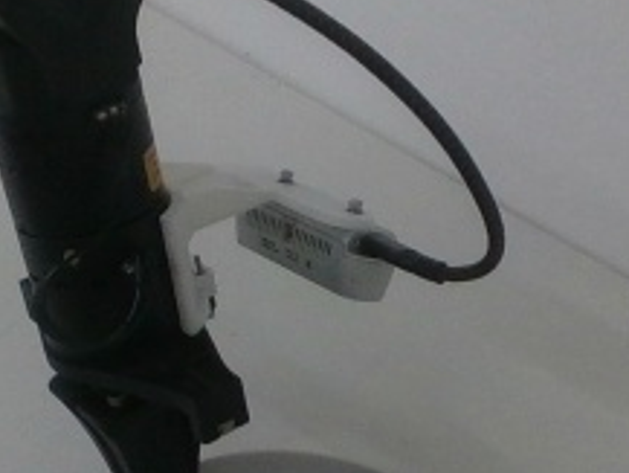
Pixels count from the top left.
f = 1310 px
Estimate how far from the lens the point at [430, 448] is. [cm] Just the number.
=> 61
How far would I have to move to get from the point at [244, 288] to the point at [227, 4] in a straight line, in cm? Just the number.
=> 22
how far is it the point at [15, 169] to the point at [491, 114]
[cm] Just the number.
=> 35
Kindly provide the distance between the point at [195, 314] and the point at [430, 448]. [cm] Just the number.
=> 18
